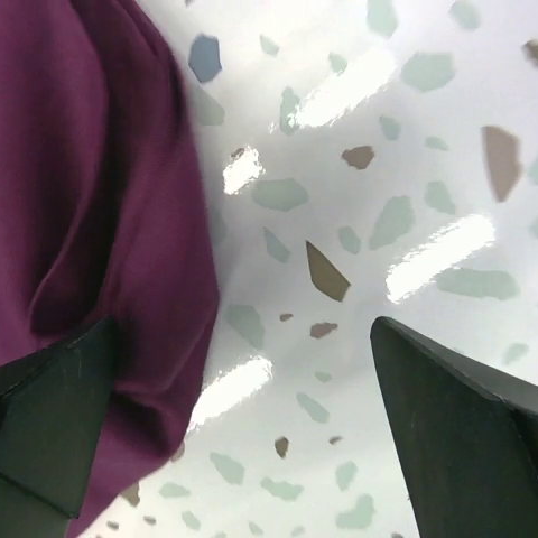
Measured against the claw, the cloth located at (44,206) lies left.
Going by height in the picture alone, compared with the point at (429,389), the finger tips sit higher.
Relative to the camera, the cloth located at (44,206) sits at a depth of 16.0cm.
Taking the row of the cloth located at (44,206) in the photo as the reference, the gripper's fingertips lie below it.
